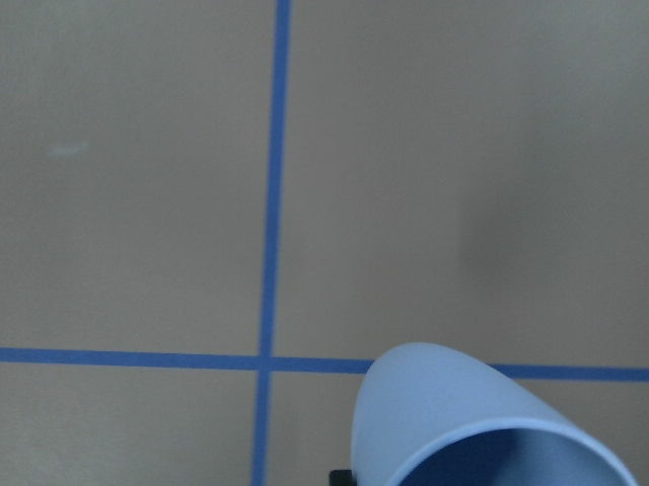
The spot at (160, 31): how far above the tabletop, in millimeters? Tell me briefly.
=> Its height is 0 mm.
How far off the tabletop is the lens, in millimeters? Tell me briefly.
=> The camera is at 326 mm.
